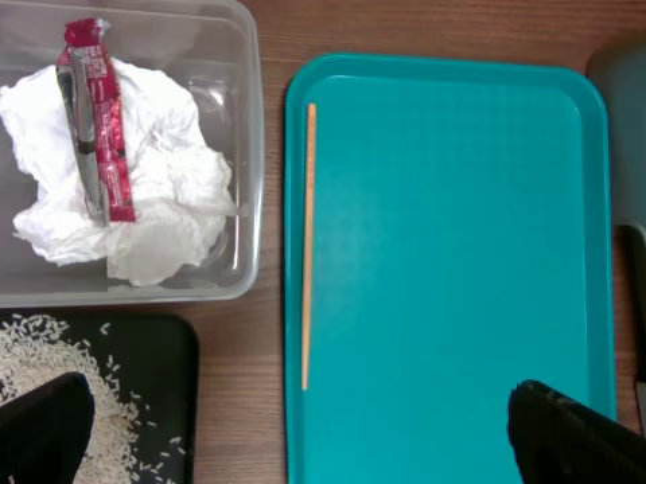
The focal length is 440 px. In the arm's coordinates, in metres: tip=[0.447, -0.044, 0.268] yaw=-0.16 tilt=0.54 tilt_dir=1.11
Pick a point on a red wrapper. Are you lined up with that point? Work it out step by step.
Red wrapper: pixel (84, 53)
Where the gripper would land: (244, 301)
Offset right in the picture ≈ -0.099 m
Offset up in the picture ≈ 0.150 m
Picture right, in the arm's axes = (cos(yaw), sin(yaw)) = (cos(-0.16), sin(-0.16)) = (0.987, -0.159)
Picture up, in the arm's axes = (-sin(yaw), cos(yaw)) = (0.159, 0.987)
Move = offset right × picture right + offset up × picture up = -0.099 × (0.987, -0.159) + 0.150 × (0.159, 0.987) = (-0.074, 0.164) m
Goal = tip + move = (0.447, -0.044) + (-0.074, 0.164) = (0.373, 0.120) m
Length of the move = √((-0.074)² + 0.164²) = 0.180 m
Lined up (within 0.02 m)? 0.180 ≥ 0.02, so no
